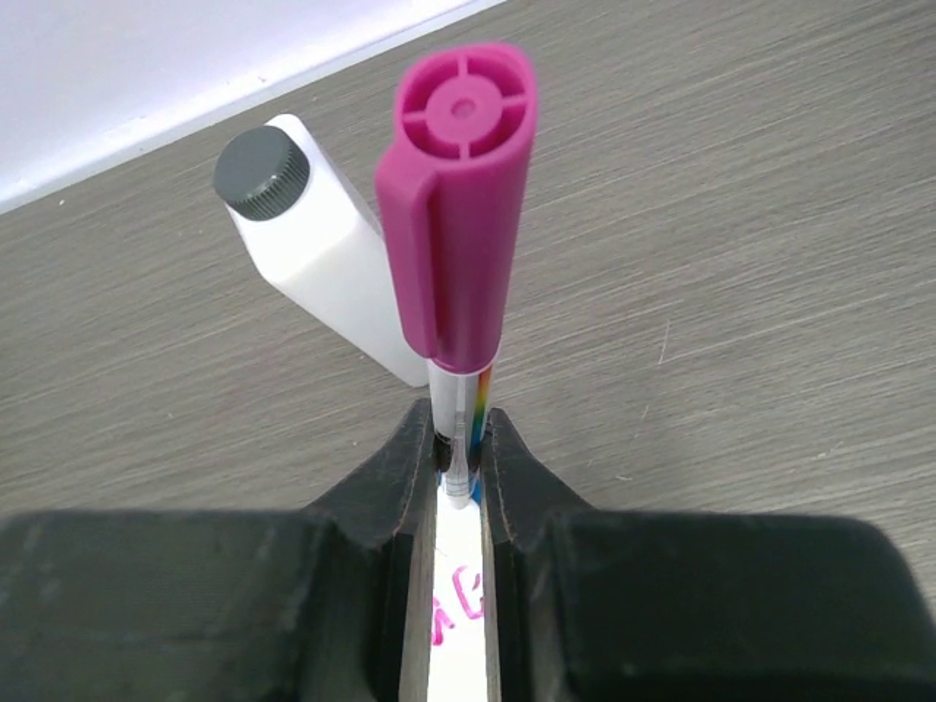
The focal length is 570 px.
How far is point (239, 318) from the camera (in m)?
0.424
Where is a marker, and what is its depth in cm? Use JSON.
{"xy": [449, 182], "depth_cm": 5.0}
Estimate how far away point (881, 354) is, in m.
0.294
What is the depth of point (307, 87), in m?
0.491
